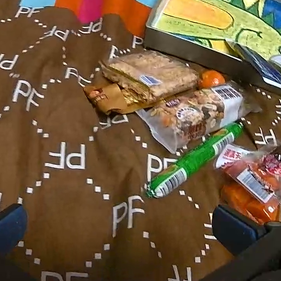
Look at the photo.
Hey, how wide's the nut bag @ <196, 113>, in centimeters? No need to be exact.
I'd estimate 5 cm.
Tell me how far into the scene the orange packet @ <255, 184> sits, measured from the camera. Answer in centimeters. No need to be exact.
The orange packet @ <255, 184> sits about 22 cm away.
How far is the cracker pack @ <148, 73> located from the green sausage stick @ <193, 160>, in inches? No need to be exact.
4 in
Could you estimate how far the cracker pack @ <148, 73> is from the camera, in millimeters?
Estimated at 299 mm.
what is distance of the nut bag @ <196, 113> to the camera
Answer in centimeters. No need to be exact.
Roughly 27 cm.
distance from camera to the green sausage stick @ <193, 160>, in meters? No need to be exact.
Looks like 0.25 m.
